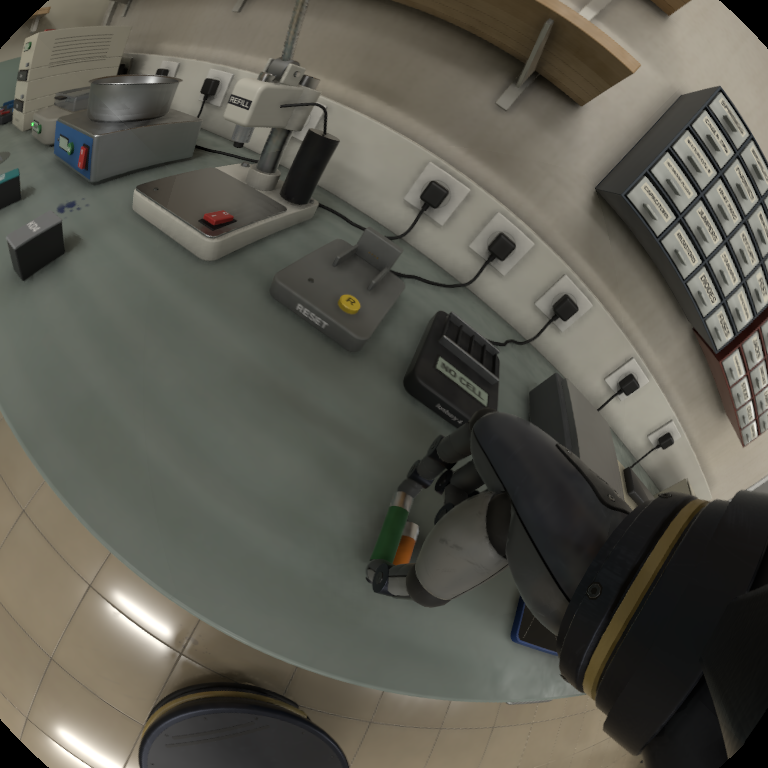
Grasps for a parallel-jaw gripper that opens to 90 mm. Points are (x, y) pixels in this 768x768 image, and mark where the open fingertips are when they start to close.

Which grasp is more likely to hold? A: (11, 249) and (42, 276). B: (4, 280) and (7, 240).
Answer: A

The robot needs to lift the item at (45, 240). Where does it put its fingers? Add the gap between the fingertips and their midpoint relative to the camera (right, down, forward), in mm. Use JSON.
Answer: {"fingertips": [[6, 279], [67, 232]], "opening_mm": 84, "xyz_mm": [-321, -120, 131]}

